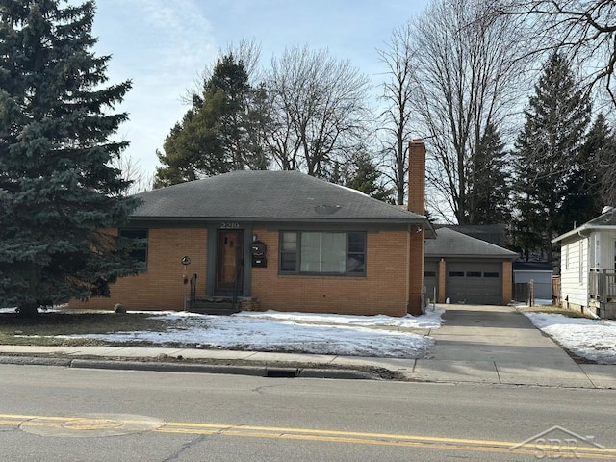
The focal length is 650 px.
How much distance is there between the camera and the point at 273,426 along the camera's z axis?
7051 mm

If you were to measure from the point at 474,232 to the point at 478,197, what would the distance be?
19.4ft

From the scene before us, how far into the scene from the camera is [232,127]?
4812 cm

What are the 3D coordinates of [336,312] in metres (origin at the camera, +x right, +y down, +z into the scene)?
(0.93, 2.68, 21.33)

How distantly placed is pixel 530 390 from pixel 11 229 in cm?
1307

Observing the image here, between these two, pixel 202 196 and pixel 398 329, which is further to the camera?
pixel 202 196

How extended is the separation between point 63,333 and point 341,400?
29.5ft

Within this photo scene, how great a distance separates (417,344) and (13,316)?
10895 mm

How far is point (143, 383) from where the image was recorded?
9.86 metres

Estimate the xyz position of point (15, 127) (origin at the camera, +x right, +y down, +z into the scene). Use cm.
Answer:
(-774, -274, 1716)

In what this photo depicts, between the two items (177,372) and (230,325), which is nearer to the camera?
(177,372)

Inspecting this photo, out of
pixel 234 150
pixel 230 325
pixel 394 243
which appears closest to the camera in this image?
pixel 230 325

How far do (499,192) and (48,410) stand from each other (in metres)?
48.6

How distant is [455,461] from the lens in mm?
5824

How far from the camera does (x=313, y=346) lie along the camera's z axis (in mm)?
13484

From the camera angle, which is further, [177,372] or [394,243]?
[394,243]

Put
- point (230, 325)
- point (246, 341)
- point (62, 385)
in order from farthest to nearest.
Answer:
point (230, 325), point (246, 341), point (62, 385)

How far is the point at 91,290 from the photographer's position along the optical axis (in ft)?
59.8

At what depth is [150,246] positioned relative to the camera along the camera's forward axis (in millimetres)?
22484

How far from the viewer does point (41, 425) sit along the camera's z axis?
686cm

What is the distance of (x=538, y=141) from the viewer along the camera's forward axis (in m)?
15.7

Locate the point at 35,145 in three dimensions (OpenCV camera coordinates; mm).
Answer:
(-6792, -2120, 16125)

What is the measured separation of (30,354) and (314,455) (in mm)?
8411
